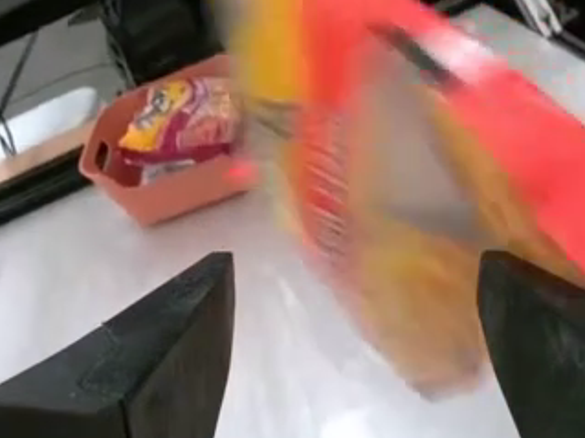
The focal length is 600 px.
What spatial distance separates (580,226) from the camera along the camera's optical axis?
0.094 meters

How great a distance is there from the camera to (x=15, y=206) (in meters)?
0.675

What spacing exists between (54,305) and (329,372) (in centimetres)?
28.2

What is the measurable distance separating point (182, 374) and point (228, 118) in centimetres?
44.3

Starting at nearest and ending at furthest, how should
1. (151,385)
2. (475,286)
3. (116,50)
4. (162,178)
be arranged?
1. (151,385)
2. (475,286)
3. (162,178)
4. (116,50)

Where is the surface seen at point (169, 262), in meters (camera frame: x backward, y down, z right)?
(-0.512, 0.037, -0.104)

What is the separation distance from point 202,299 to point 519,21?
59.9cm

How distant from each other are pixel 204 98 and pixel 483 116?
450 millimetres

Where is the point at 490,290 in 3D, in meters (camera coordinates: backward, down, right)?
(-0.102, 0.012, 0.034)

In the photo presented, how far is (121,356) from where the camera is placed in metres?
0.069

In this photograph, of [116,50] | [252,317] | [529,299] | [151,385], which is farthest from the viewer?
[116,50]

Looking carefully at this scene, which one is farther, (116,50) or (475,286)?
(116,50)

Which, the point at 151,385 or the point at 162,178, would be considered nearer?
the point at 151,385

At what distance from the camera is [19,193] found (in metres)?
0.697

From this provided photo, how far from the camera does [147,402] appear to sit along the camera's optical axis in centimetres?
6.6

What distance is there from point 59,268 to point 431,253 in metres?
0.514

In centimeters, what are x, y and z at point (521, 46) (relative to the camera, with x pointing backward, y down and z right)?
(-54.8, -16.4, 21.8)

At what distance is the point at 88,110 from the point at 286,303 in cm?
117.4

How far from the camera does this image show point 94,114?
4.731ft

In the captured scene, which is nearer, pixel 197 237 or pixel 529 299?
pixel 529 299

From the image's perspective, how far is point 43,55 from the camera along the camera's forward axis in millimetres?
3925

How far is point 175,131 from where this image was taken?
1.636 ft

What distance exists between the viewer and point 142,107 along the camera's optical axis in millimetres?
597
